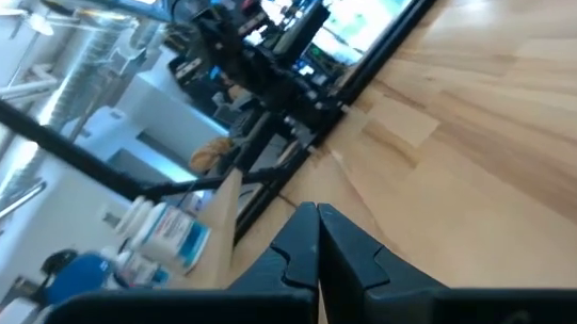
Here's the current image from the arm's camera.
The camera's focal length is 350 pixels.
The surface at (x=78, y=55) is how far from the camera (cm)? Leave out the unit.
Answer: 416.8
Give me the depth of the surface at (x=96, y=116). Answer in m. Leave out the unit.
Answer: 4.712
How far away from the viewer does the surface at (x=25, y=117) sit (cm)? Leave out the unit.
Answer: 65.7
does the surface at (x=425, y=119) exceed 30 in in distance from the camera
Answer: No
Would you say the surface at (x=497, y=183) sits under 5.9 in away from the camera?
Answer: No
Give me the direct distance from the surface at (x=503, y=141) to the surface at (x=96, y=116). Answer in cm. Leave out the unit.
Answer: 526.9
